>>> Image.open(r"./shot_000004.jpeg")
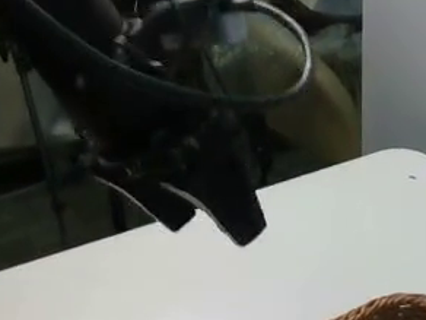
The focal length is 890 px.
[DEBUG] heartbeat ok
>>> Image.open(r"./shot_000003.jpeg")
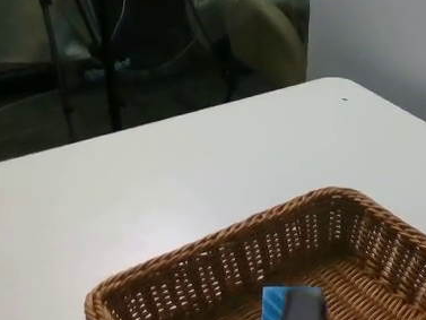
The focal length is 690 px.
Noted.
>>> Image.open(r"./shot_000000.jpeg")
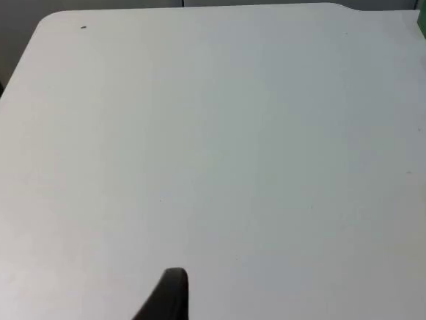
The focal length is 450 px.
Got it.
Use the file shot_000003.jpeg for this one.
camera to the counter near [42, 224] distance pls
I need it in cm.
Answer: I'd estimate 77.5 centimetres.
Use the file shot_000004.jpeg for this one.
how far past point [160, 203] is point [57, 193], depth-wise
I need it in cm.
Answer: About 207.0 centimetres further away.
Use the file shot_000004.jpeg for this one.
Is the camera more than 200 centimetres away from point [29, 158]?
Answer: yes
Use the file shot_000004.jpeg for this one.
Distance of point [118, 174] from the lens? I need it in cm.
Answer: Looks like 50.1 centimetres.
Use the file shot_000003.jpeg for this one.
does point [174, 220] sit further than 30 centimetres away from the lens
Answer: yes
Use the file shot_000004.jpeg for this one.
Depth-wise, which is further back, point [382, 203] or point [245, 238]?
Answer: It's point [382, 203].
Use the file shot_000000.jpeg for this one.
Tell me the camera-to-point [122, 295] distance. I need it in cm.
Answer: Around 43.0 centimetres.
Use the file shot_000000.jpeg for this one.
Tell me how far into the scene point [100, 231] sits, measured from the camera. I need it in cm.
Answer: Roughly 48.2 centimetres.
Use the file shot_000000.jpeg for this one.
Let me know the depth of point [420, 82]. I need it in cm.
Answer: The camera is 61.8 centimetres from point [420, 82].
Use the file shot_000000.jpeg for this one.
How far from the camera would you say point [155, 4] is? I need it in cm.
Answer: Roughly 85.3 centimetres.
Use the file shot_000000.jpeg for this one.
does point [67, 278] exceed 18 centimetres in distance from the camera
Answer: yes
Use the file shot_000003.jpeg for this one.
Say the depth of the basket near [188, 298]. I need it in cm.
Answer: Approximately 63.2 centimetres.
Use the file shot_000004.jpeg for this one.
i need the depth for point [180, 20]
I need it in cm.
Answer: 49.7 centimetres or so.
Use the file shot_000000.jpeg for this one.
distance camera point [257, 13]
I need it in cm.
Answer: 76.1 centimetres or so.
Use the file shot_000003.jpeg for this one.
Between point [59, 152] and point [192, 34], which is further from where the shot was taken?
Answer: Point [192, 34] is deeper.
